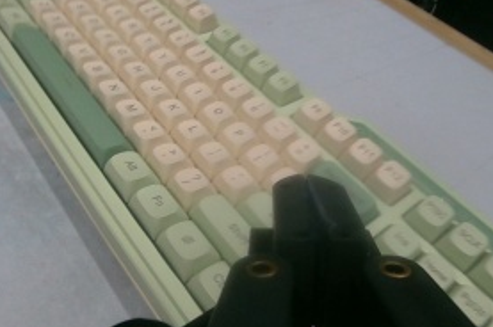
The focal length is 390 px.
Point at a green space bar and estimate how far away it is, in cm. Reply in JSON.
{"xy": [95, 128], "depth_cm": 18.6}
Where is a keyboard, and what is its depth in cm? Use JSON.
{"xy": [175, 121], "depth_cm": 20.0}
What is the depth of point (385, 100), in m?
0.310
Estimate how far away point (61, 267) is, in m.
0.167
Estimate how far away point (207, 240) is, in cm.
15.8
